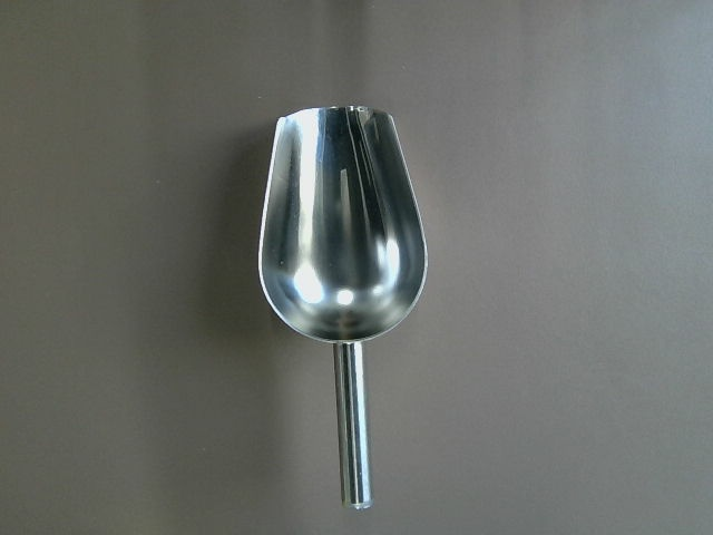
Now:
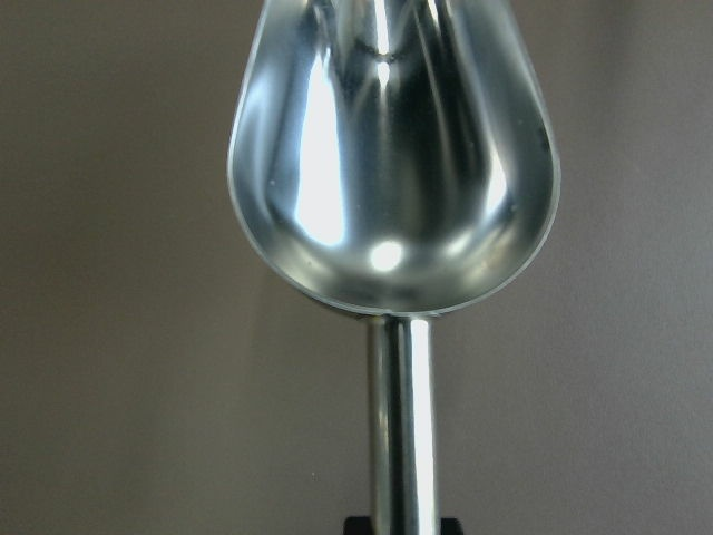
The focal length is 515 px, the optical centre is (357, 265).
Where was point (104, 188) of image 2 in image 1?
out of view
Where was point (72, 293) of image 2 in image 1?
out of view
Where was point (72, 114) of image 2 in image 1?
out of view
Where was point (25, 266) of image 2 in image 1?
out of view
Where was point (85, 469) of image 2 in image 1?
[33, 498]
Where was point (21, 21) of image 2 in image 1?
out of view
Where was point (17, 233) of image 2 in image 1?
out of view
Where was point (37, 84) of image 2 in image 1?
out of view
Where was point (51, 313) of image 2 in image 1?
out of view
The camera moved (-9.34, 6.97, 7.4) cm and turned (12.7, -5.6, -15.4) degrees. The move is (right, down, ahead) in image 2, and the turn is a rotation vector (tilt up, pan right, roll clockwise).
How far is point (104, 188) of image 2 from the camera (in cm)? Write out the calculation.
In image 1: out of view, so can't triangulate
Depth by eye ≈ 27.6 cm
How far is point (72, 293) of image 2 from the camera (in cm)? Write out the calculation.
In image 1: out of view, so can't triangulate
Depth by eye ≈ 26.9 cm
